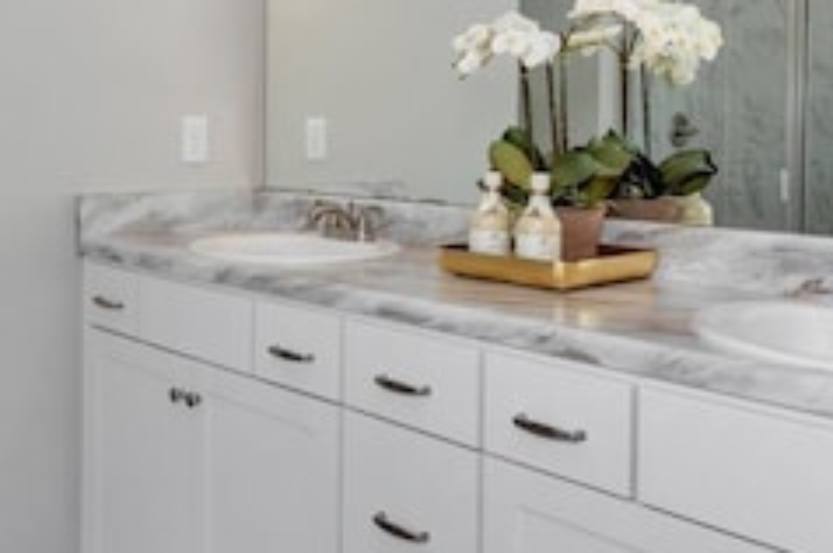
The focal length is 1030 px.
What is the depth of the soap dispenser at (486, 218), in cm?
192.5
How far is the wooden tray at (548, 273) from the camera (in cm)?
178.4
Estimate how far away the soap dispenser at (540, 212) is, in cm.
179.4
